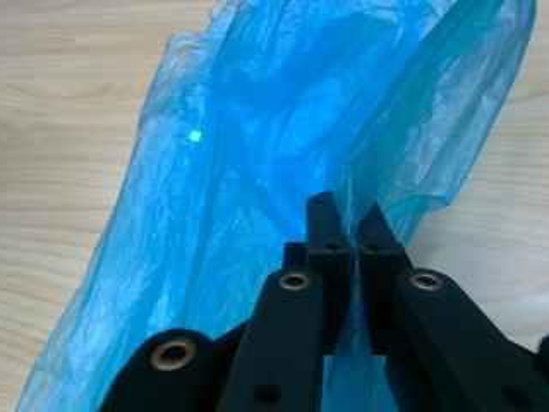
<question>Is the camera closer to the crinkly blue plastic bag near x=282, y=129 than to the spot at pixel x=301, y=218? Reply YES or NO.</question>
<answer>NO.</answer>
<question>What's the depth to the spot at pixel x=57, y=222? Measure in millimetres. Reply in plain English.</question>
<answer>Relative to the camera, the spot at pixel x=57, y=222 sits at a depth of 210 millimetres.</answer>
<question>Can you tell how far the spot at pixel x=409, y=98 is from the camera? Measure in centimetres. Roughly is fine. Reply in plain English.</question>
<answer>Looking through the camera, the spot at pixel x=409, y=98 is about 13 centimetres away.</answer>
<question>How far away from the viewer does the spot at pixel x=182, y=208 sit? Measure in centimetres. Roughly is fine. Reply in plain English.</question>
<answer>The distance between the lens and the spot at pixel x=182, y=208 is 19 centimetres.</answer>
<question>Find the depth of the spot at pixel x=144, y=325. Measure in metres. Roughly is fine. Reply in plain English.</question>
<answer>The z-distance from the camera to the spot at pixel x=144, y=325 is 0.16 metres.</answer>
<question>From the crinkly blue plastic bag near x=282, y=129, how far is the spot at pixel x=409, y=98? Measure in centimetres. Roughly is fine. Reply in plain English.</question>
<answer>The crinkly blue plastic bag near x=282, y=129 and the spot at pixel x=409, y=98 sit about 8 centimetres from each other.</answer>
